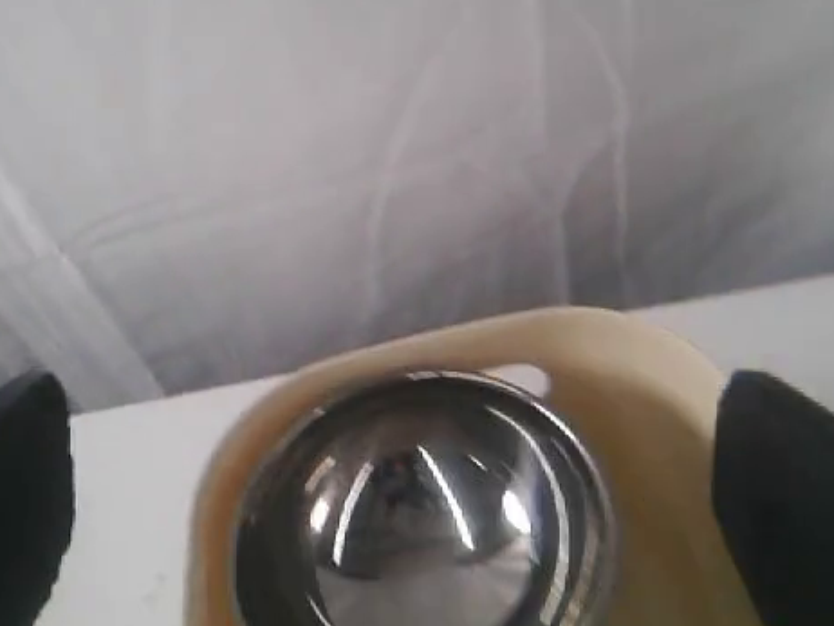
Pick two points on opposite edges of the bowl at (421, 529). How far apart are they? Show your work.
Actual size ~ 11.7 cm
Edges: (240, 521), (611, 521)
Apparent size = 611 - 240 = 371 px
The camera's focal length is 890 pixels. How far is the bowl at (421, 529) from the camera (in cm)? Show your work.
Distance = focal length * actual size / apparent size = 890 * 11.7 / 371 = 28.1 cm
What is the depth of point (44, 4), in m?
0.382
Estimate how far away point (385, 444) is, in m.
0.309
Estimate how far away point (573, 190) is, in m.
0.499
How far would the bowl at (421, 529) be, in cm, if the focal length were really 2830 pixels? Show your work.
Distance = focal length * actual size / apparent size = 2830 * 11.7 / 371 = 89.2 cm
